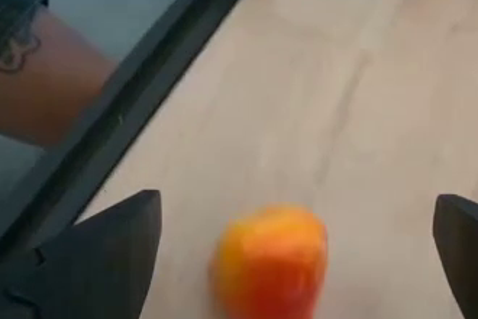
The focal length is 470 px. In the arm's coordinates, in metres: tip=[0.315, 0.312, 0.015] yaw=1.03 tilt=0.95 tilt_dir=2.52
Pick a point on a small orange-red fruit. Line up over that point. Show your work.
Small orange-red fruit: at (270, 276)
Spot straight below the gripper: (306, 212)
Gap right in the image ≈ -0.009 m
Gap up in the image ≈ -0.015 m
Image right, in the arm's axes = (cos(yaw), sin(yaw)) = (cos(1.03), sin(1.03)) = (0.515, 0.857)
Image up, in the arm's axes = (-sin(yaw), cos(yaw)) = (-0.857, 0.515)
Move = gap right · image right + gap up · image up = -0.009 · (0.515, 0.857) + (-0.015) · (-0.857, 0.515) = (0.008, -0.015) m
Target = tip + move = (0.315, 0.312) + (0.008, -0.015) = (0.323, 0.297) m
Length of the move = √(0.008² + (-0.015)²) = 0.017 m
Lined up already (within 0.02 m)? 0.017 < 0.02, so yes
